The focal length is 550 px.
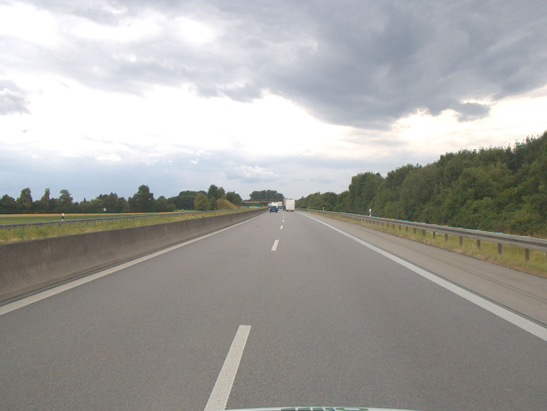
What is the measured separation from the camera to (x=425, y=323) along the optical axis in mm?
7128

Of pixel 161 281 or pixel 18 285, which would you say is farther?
pixel 161 281

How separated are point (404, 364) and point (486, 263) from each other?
10.4 meters

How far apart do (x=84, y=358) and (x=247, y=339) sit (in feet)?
5.78

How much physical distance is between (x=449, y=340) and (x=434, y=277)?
5662 millimetres

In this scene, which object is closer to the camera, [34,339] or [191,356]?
[191,356]

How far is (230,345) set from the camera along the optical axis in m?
6.13

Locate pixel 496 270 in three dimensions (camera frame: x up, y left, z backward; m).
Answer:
(-1.49, -5.37, -13.11)

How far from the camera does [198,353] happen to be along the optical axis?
18.9 ft

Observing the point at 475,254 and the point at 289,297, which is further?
the point at 475,254

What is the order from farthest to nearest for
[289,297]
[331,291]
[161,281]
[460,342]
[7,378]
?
[161,281] → [331,291] → [289,297] → [460,342] → [7,378]

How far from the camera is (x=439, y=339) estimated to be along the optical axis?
6.25m

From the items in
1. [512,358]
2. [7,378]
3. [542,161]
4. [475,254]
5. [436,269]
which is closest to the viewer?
[7,378]

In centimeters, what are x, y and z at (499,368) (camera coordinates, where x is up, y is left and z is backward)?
(-147, -215, -518)

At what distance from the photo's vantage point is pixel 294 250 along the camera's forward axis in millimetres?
18419

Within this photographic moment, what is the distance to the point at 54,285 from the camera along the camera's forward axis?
416 inches

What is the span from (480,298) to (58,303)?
677 cm

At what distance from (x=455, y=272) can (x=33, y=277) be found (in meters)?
8.95

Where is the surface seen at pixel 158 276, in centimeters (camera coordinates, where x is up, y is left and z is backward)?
(-143, 244, -1185)

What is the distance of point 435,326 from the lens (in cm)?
702

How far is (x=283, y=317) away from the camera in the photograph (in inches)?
298

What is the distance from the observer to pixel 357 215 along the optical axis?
5058cm

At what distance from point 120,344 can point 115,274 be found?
632 cm
